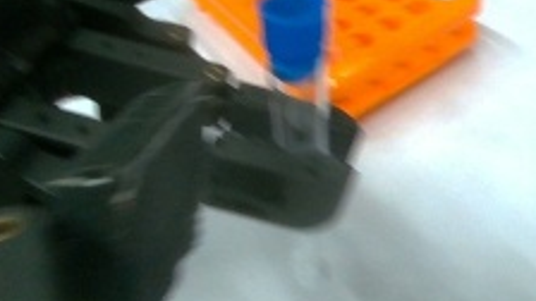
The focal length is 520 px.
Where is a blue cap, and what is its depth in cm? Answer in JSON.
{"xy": [293, 17], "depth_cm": 12.1}
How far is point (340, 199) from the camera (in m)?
0.143
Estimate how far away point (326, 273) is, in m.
0.250
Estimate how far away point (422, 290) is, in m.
0.236
